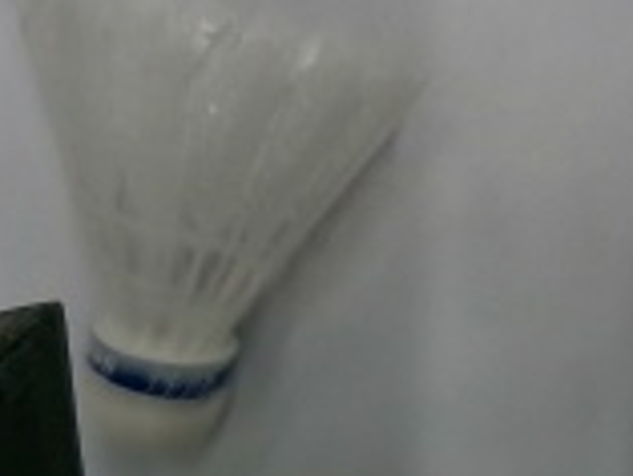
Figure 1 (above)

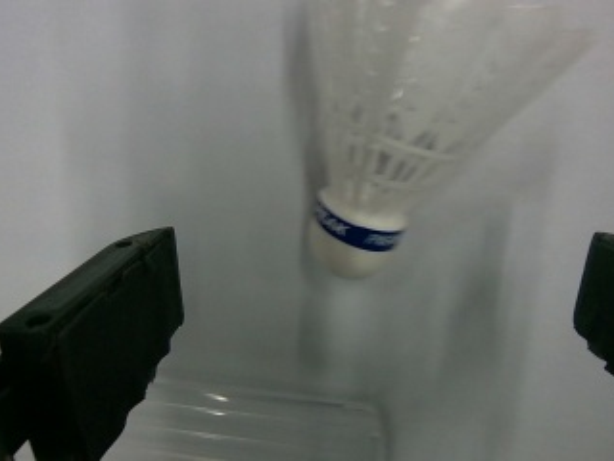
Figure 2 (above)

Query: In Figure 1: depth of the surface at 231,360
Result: 16.2 centimetres.
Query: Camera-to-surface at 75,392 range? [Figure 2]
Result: 6.4 centimetres.
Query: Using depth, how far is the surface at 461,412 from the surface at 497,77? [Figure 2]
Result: 11.0 centimetres.
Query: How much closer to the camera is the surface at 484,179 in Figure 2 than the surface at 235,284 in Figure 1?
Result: 4.6 centimetres.
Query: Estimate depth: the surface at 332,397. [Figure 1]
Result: 16.8 centimetres.
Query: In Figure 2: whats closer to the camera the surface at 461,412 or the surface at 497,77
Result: The surface at 497,77.
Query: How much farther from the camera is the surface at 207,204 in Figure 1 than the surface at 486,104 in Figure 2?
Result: 5.3 centimetres.
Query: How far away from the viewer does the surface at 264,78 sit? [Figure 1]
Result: 17.3 centimetres.
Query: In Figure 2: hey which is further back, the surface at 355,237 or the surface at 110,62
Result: The surface at 110,62.
